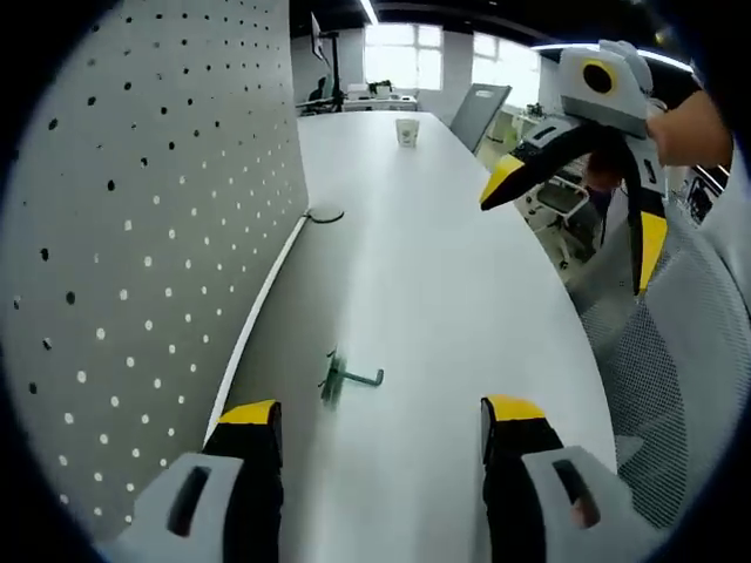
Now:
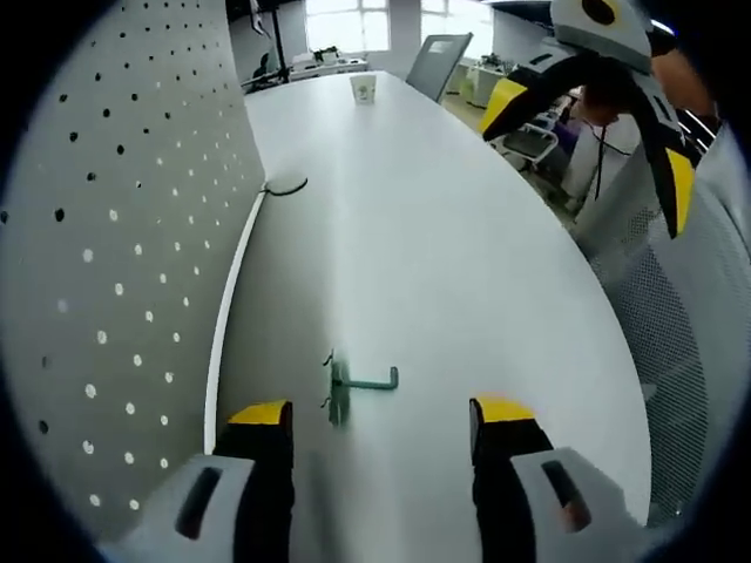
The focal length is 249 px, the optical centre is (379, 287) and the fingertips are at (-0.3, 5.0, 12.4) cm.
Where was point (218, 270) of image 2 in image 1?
[249, 286]
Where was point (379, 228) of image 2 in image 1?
[396, 263]
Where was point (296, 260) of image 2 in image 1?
[322, 279]
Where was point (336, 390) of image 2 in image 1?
[332, 376]
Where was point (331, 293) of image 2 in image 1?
[345, 307]
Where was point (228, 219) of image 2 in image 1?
[266, 233]
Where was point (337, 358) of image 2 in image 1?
[338, 355]
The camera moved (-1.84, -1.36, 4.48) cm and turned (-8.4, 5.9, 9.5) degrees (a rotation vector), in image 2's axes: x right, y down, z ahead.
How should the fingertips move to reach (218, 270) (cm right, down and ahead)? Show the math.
In image 1: (249, 286)
Lens distortion: too large to triangulate
Depth ≈ 17.2 cm
Right of the camera ≈ -13.1 cm
Down from the camera ≈ -1.4 cm
Offset = (right, down, depth) - fingertips = (-13.1, -1.4, 17.2) - (-0.3, 5.0, 12.4) = (-12.8, -6.4, 4.8) cm
Between the fingers? no
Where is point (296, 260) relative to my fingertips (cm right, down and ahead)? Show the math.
In image 1: (322, 279)
Lens distortion: too large to triangulate
Depth ≈ 20.7 cm
Right of the camera ≈ -7.2 cm
Down from the camera ≈ -2.3 cm
Offset = (right, down, depth) - fingertips = (-7.2, -2.3, 20.7) - (-0.3, 5.0, 12.4) = (-6.9, -7.3, 8.3) cm
Between the fingers? no
